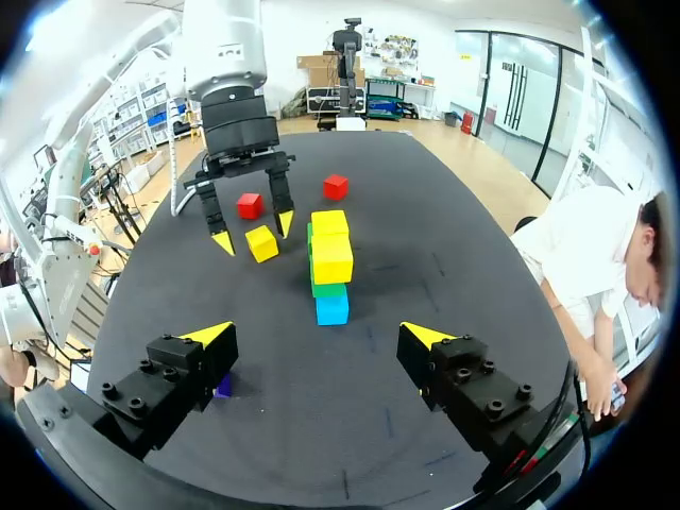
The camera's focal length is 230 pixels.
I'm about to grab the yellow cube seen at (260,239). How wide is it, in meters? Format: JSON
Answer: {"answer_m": 0.03}
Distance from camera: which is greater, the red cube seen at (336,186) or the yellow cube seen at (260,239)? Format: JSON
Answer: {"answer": "red cube"}
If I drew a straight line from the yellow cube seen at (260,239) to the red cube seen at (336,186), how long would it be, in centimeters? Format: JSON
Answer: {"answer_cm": 16}
